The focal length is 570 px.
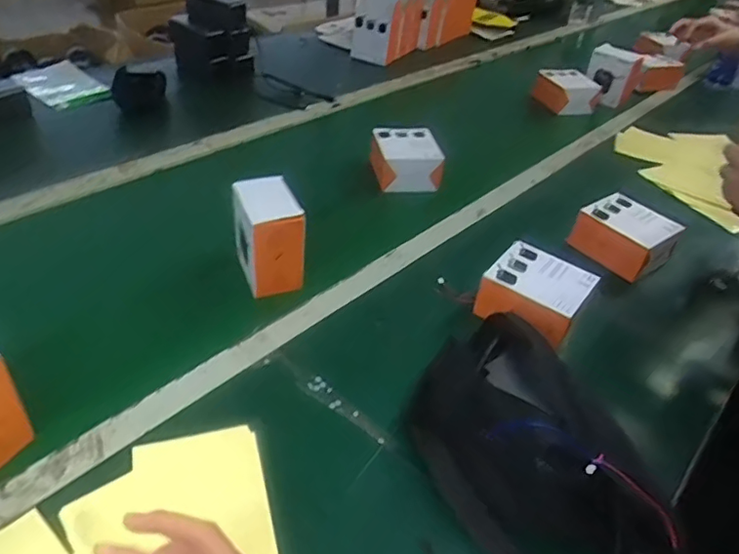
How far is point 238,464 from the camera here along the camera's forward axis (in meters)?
0.535

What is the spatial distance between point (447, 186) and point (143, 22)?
4.858 feet

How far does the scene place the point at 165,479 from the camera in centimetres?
51.1

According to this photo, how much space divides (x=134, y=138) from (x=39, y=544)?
838 millimetres

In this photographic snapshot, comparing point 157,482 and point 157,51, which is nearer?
point 157,482

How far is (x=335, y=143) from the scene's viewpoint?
158.3 cm

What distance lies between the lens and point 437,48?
1.522m

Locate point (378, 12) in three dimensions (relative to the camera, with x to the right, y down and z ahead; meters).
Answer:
(0.020, -0.607, 1.306)

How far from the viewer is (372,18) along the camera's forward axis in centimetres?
132.0

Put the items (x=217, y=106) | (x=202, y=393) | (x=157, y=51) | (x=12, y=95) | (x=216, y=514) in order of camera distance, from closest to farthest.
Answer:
(x=216, y=514) < (x=202, y=393) < (x=12, y=95) < (x=217, y=106) < (x=157, y=51)

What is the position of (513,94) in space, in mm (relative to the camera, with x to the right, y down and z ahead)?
(318, -403, 1257)

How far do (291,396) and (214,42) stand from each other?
90.1cm

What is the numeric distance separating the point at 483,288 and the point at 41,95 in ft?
3.114

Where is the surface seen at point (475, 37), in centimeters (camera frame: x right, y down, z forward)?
(28.8, -64.9, 154.6)

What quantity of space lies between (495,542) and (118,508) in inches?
12.68

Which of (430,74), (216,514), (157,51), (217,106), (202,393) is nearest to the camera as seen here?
(216,514)

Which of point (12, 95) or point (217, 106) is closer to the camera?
point (12, 95)

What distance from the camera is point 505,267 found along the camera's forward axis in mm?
699

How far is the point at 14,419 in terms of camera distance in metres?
0.504

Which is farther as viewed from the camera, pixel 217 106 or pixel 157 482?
pixel 217 106

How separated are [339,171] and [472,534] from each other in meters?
1.257

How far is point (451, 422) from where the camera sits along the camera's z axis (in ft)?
1.759

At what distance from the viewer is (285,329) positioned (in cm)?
67.6
